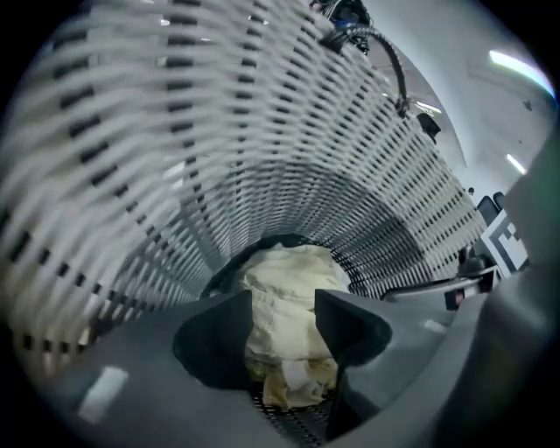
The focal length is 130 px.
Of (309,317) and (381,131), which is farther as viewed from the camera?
(309,317)

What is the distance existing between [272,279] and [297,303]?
51 millimetres

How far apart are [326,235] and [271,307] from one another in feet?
0.599

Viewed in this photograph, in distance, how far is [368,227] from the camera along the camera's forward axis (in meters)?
0.231

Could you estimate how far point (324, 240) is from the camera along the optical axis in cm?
28.4

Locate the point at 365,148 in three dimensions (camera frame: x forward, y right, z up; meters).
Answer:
(0.141, 0.109, 0.102)

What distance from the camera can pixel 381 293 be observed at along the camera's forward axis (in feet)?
0.804

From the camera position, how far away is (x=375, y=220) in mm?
218

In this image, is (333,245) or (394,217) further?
(333,245)

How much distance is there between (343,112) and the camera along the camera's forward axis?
10.1 cm

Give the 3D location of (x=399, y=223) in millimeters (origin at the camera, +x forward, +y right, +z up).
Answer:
(192, 213, 5)

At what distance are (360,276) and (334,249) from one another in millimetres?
98

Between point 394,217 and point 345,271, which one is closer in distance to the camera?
point 394,217

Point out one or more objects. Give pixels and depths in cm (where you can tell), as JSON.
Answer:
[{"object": "black handle", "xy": [396, 65]}, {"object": "garment", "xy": [290, 262], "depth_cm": 23.7}, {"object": "basket wall", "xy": [220, 130]}]

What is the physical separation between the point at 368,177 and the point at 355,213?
7.4 centimetres

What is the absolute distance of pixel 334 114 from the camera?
101 mm

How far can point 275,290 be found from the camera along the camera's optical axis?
0.588ft

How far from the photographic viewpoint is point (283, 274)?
200mm
